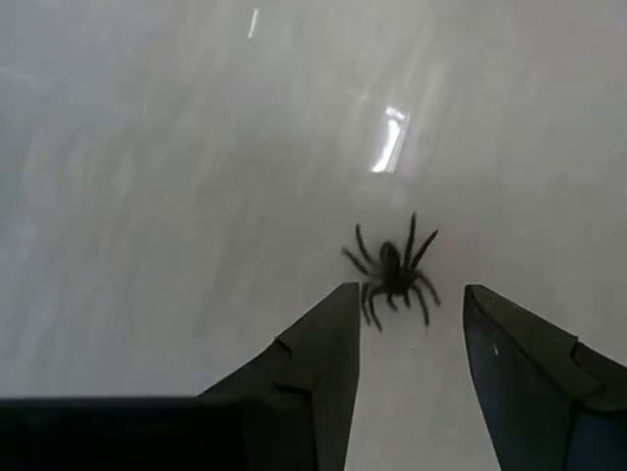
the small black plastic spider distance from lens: 13.5 cm
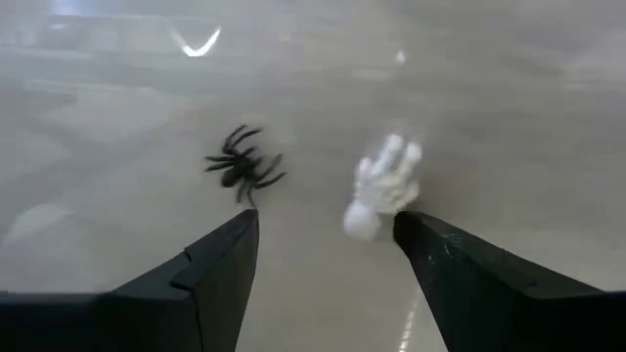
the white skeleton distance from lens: 9.8 cm
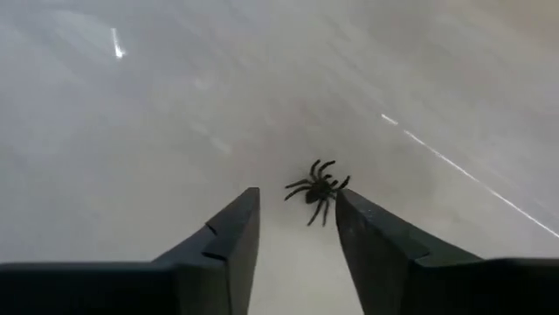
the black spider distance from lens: 15.0 cm
